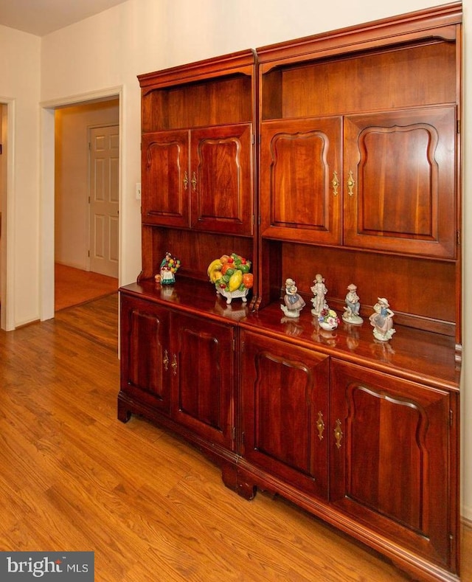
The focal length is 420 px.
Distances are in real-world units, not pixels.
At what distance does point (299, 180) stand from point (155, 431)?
1634 mm

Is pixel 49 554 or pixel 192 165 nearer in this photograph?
pixel 49 554

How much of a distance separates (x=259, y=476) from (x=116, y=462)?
78 cm

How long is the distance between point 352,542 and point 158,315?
4.48 feet

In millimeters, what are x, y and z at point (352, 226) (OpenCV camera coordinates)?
(471, -263, 1705)

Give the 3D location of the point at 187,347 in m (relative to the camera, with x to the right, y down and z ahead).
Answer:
(-0.24, 0.29, 2.12)

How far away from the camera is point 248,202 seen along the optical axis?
201 centimetres

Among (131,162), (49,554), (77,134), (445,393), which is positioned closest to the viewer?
(445,393)

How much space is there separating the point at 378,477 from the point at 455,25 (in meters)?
1.64

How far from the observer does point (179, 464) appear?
2.18 meters

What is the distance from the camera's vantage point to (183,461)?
7.23 feet

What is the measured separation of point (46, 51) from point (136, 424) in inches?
136

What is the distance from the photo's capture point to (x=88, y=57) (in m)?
3.38

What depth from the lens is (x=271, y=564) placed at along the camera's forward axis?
1600mm

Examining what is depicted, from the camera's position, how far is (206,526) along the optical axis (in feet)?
5.83

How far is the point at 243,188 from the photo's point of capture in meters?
2.02

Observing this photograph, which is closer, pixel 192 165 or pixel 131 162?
pixel 192 165

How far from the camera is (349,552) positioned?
1.67m

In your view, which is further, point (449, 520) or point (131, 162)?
point (131, 162)

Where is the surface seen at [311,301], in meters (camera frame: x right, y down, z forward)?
(0.38, 0.05, 2.11)

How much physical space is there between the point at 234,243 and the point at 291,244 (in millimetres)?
390

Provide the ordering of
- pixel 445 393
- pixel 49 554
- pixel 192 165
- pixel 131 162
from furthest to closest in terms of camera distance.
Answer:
pixel 131 162 > pixel 192 165 > pixel 49 554 > pixel 445 393

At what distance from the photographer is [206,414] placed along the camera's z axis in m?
2.08
